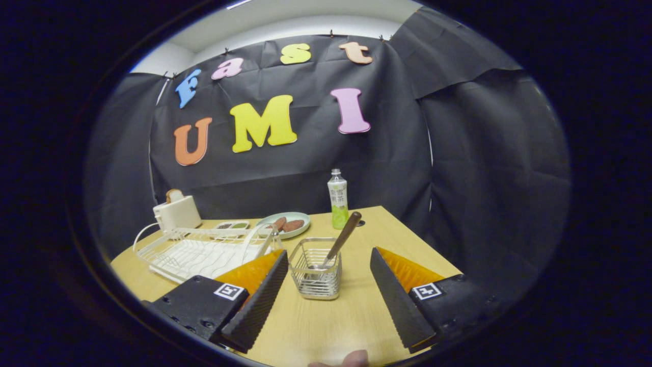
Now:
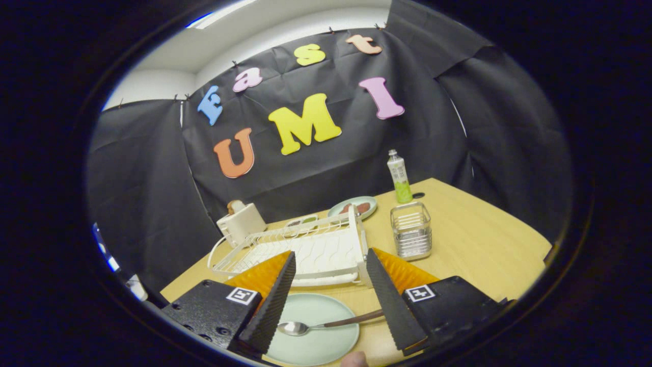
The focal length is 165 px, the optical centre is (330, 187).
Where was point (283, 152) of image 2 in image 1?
[234, 149]
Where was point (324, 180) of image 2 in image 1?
[265, 186]
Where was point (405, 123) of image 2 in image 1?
[368, 142]
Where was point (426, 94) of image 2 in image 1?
[401, 115]
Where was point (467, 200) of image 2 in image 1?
[411, 237]
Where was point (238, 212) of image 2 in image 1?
[174, 202]
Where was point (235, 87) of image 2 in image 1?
[214, 75]
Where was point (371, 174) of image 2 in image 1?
[316, 189]
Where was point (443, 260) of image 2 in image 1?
[350, 306]
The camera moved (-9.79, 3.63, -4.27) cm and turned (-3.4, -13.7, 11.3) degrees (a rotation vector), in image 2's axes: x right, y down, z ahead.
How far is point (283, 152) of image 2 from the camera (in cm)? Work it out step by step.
Match in image 1: (234, 149)
Lens distortion: too large to triangulate
Estimated depth ≈ 84.4 cm
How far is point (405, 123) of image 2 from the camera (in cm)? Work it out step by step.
Match in image 1: (368, 142)
Lens distortion: too large to triangulate
Estimated depth ≈ 75.3 cm
